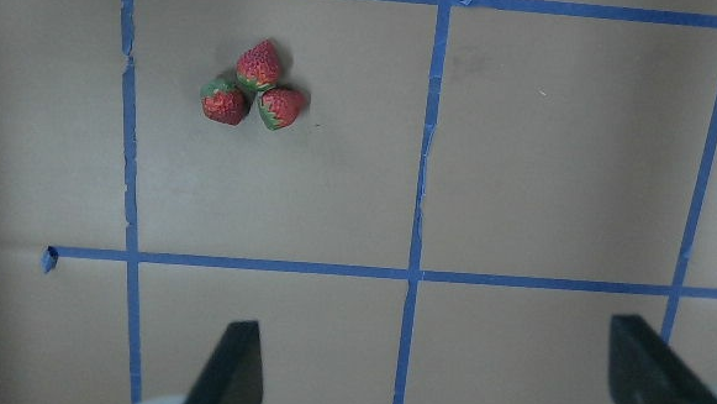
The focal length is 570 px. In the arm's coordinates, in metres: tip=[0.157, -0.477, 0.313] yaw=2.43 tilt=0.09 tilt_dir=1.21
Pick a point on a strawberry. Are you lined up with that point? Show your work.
Strawberry: pixel (258, 68)
Where the gripper would land: (395, 125)
Gap right in the image ~ -0.103 m
Gap up in the image ~ 0.052 m
Image right, in the arm's axes = (cos(yaw), sin(yaw)) = (cos(2.43), sin(2.43)) = (-0.757, 0.653)
Image up, in the arm's axes = (-sin(yaw), cos(yaw)) = (-0.653, -0.757)
Move = gap right * image right + gap up * image up = -0.103 * (-0.757, 0.653) + 0.052 * (-0.653, -0.757) = (0.044, -0.107) m
Target = tip + move = (0.157, -0.477) + (0.044, -0.107) = (0.201, -0.584) m
Length of the move = sqrt(0.044**2 + (-0.107)**2) = 0.116 m
Lined up (within 0.02 m)? 0.116 >= 0.02, so no
